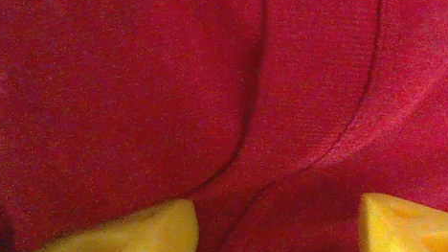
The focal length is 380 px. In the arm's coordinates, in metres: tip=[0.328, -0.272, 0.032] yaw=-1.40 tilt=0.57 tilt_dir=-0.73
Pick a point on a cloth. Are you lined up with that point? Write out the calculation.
Cloth: pixel (304, 12)
Spot straight below the gripper: (251, 193)
Offset right in the image ≈ 0.007 m
Offset up in the image ≈ 0.048 m
Image right, in the arm's axes = (cos(yaw), sin(yaw)) = (cos(-1.40), sin(-1.40)) = (0.170, -0.985)
Image up, in the arm's axes = (-sin(yaw), cos(yaw)) = (0.985, 0.170)
Move = offset right · image right + offset up · image up = 0.007 · (0.170, -0.985) + 0.048 · (0.985, 0.170) = (0.048, 0.001) m
New position = tip + move = (0.328, -0.272) + (0.048, 0.001) = (0.376, -0.271) m
Length of the move = √(0.048² + 0.001²) = 0.048 m
Lined up (within 0.02 m)? 0.048 ≥ 0.02, so no
